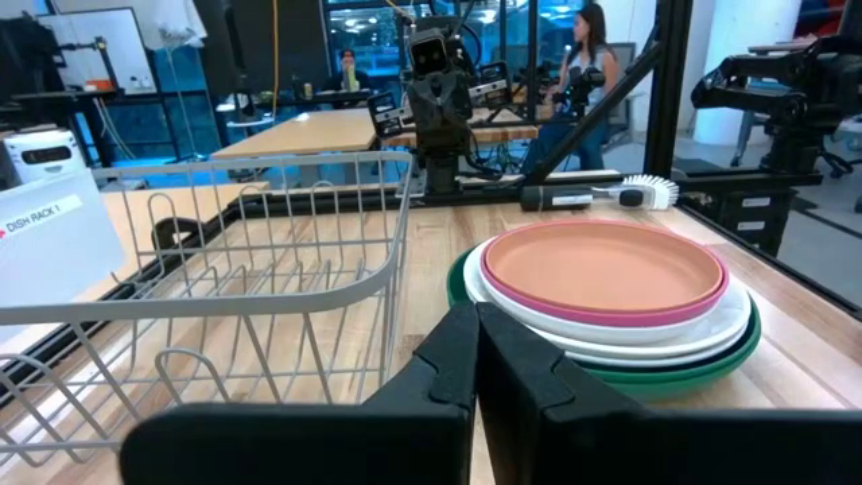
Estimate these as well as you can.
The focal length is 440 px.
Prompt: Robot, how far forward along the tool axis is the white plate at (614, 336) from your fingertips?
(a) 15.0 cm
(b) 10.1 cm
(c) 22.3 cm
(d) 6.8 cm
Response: (a) 15.0 cm

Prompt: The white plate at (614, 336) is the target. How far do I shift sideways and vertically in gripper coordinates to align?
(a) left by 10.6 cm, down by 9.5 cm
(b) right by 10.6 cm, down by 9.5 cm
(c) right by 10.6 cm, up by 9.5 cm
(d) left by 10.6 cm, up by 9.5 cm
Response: (b) right by 10.6 cm, down by 9.5 cm

